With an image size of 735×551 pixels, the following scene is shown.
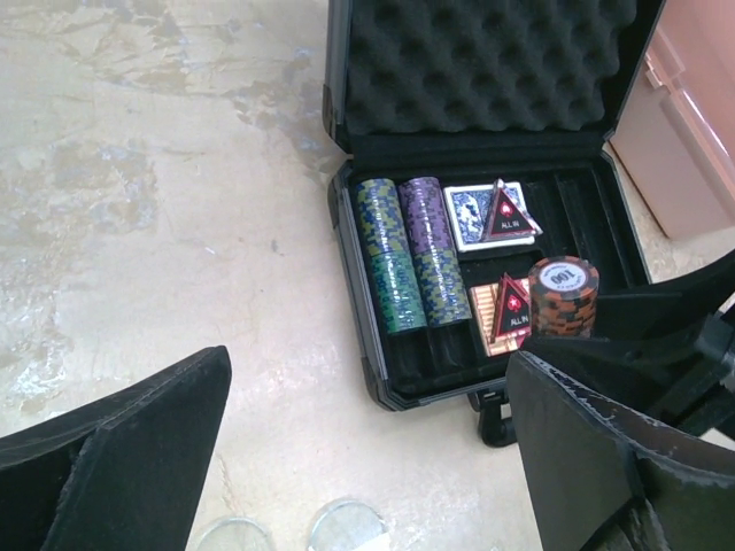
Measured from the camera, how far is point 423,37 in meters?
0.409

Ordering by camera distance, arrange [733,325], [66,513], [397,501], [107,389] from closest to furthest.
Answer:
[66,513], [733,325], [107,389], [397,501]

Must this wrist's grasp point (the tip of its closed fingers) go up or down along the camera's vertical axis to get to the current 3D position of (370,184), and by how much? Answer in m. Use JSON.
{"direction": "up", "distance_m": 0.105}

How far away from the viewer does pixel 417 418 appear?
17.43 inches

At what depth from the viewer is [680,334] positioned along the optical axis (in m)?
0.227

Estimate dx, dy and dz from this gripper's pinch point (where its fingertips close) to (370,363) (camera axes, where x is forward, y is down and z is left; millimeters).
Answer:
(265, 48, -3)

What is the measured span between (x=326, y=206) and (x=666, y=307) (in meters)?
0.297

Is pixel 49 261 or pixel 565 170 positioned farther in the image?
pixel 565 170

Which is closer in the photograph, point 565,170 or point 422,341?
point 422,341

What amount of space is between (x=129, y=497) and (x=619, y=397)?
0.837 feet

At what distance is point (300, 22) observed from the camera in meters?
0.508

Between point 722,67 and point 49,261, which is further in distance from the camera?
point 722,67

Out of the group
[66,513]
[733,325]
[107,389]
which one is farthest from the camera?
[107,389]

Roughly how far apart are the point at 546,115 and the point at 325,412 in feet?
1.203

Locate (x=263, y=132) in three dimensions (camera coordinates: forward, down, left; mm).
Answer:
(465, -133, 96)

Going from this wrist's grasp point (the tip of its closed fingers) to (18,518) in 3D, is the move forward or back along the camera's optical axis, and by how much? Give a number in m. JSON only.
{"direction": "back", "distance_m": 0.082}

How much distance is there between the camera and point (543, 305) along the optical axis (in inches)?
11.44

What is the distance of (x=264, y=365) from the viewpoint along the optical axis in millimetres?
413

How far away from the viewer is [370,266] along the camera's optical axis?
426 mm

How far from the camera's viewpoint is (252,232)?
17.24 inches

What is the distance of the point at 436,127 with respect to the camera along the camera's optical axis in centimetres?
46.0

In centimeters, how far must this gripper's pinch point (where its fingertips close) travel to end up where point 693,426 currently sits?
19.0

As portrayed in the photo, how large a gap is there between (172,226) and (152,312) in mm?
73

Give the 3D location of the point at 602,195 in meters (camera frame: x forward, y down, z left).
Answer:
(0.535, -0.088, -0.261)

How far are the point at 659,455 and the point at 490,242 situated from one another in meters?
0.422

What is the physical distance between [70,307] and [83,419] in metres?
0.334

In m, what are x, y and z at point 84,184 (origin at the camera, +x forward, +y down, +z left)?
(0.405, -0.073, 0.226)
